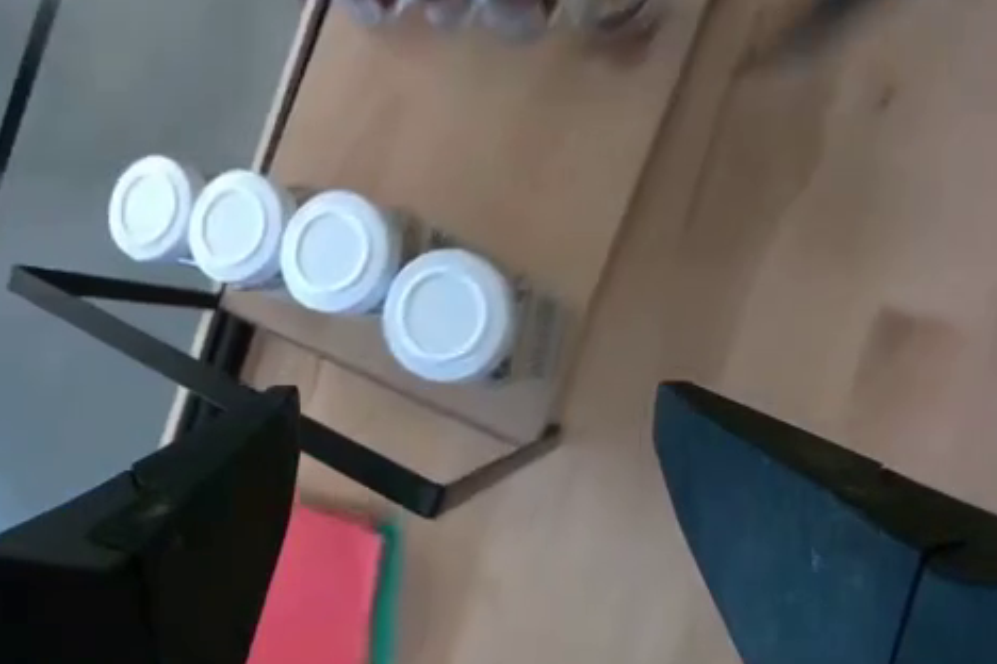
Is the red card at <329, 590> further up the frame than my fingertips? No.
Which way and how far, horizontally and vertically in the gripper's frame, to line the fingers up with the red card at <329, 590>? Left: 5 cm and down: 23 cm.
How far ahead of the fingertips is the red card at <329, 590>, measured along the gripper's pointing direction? 21 cm.
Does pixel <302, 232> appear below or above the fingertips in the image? Above.
